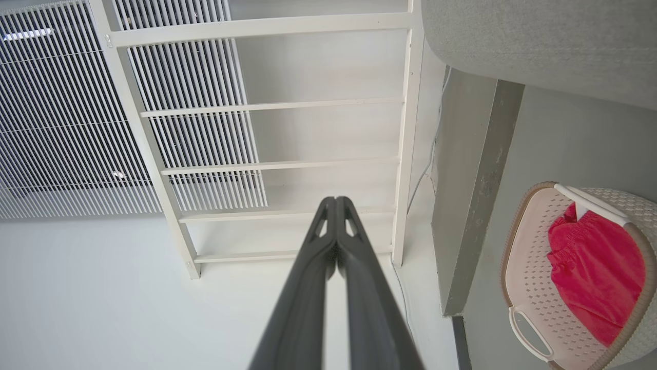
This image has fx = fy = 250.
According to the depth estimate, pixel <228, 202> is 945 mm from the camera.
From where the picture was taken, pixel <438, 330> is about 959 mm away.
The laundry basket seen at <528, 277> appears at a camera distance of 501 mm.
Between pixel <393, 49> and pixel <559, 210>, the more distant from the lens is pixel <393, 49>.
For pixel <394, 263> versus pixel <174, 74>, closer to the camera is pixel <174, 74>.
